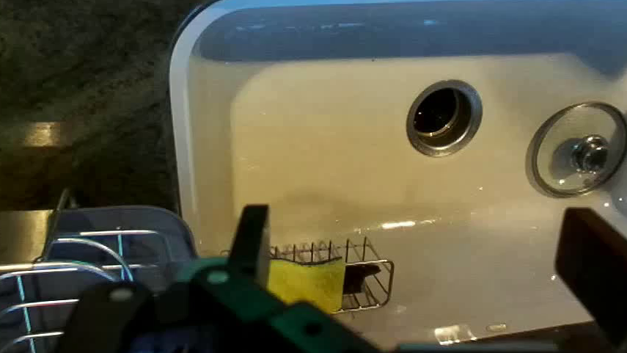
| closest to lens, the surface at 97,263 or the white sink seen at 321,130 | The surface at 97,263 |
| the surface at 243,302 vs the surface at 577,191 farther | The surface at 577,191 |
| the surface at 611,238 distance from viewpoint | 5.3 inches |
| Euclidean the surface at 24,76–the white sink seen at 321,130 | 15.2 inches |
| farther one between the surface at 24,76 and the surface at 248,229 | The surface at 24,76 |
